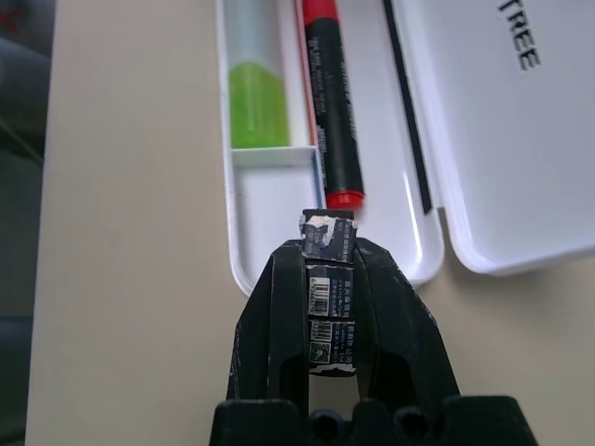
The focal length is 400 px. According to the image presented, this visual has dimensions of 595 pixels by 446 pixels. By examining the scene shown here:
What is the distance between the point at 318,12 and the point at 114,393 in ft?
0.611

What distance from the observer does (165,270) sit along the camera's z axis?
0.161 metres

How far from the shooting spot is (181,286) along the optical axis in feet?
0.525

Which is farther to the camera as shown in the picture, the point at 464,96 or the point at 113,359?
the point at 464,96

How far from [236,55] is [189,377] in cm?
13.5

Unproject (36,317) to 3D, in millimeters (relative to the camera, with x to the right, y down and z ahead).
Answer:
(-99, 36, 149)

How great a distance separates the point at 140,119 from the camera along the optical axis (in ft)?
0.586

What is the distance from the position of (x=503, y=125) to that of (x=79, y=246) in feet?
0.565

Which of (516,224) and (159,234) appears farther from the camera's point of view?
(159,234)

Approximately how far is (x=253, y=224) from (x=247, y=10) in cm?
10.2

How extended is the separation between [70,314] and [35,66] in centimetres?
29.6

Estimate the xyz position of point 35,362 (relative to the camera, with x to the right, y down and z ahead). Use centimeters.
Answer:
(-9.7, 5.2, 14.5)

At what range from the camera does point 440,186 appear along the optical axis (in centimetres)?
17.3

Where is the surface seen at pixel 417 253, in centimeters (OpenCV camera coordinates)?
(5.1, 1.3, 17.1)

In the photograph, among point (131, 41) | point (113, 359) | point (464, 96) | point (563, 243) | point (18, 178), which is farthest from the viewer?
point (18, 178)

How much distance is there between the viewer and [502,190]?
0.149m

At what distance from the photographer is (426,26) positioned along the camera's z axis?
0.627ft

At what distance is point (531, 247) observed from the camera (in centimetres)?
13.5

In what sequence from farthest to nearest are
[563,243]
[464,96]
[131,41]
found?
[131,41], [464,96], [563,243]

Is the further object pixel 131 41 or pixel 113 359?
pixel 131 41

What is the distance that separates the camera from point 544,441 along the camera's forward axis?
0.161 meters

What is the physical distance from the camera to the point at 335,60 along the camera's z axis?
183 mm

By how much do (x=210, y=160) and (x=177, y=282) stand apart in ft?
0.183
